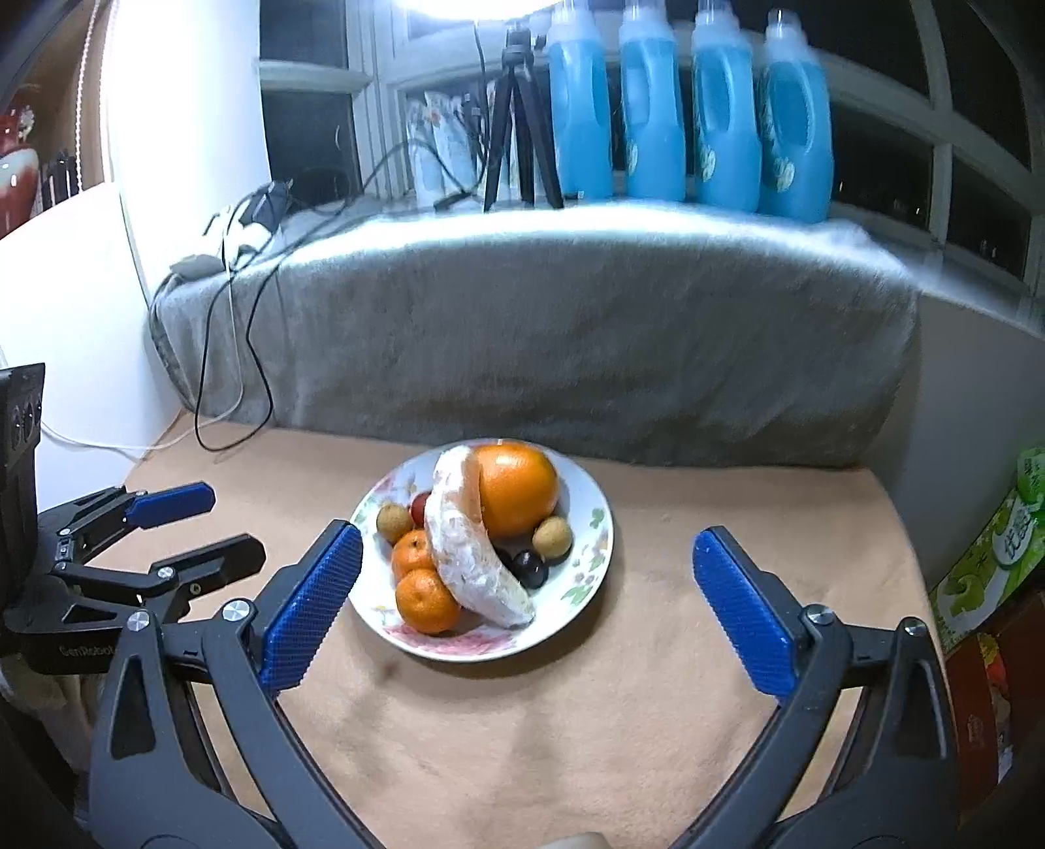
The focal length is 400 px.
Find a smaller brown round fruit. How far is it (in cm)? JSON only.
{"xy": [553, 537], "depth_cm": 24.0}
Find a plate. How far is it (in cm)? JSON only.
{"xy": [575, 578], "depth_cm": 22.1}
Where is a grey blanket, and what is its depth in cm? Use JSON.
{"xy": [647, 334], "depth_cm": 25.8}
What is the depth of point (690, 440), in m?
0.300
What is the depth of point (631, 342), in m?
0.265
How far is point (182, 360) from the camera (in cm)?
38.8
